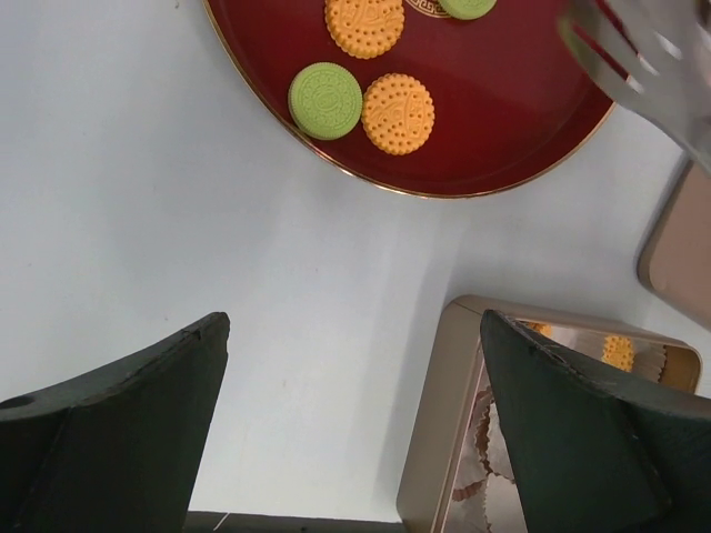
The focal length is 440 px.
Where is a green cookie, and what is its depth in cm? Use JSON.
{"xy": [324, 91], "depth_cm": 25.7}
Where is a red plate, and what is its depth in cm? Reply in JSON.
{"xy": [517, 106], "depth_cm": 29.9}
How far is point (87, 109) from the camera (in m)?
0.235
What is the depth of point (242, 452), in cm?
28.6
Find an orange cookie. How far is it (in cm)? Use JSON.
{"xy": [363, 27], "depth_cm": 25.5}
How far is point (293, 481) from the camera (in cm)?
29.9
